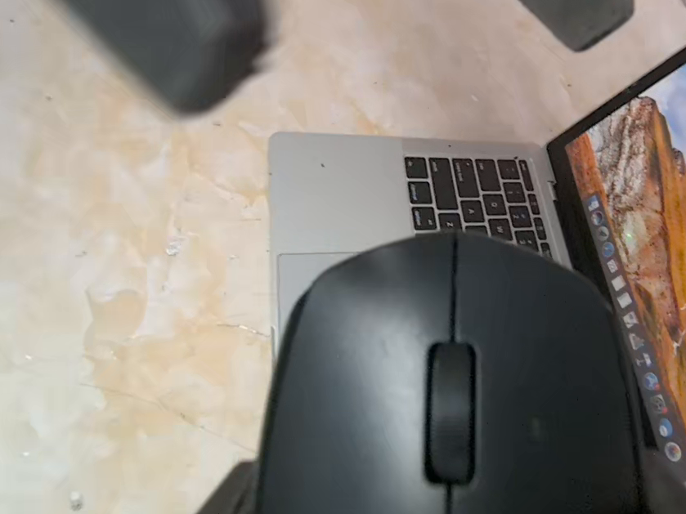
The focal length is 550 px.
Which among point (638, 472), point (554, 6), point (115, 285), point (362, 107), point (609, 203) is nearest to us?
point (638, 472)

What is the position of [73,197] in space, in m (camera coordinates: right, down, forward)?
(-0.148, -0.035, 0.344)

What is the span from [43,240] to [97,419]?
0.318ft

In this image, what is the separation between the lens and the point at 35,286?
32.3 cm

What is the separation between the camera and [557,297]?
82 millimetres

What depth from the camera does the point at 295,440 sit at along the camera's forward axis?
85 mm

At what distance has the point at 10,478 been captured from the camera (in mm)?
290

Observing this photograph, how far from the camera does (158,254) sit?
0.339 m

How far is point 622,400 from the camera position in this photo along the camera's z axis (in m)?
0.078

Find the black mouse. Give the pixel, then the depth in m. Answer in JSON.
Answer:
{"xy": [450, 437], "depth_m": 0.078}

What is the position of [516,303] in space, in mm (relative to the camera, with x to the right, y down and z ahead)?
(27, 7, 82)

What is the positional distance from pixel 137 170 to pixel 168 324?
9.4 centimetres

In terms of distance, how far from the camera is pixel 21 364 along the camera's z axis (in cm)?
30.8

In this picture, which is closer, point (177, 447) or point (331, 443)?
point (331, 443)

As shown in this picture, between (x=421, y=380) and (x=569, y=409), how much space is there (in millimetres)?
22

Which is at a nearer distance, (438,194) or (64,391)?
(64,391)

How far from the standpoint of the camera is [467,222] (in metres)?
0.374
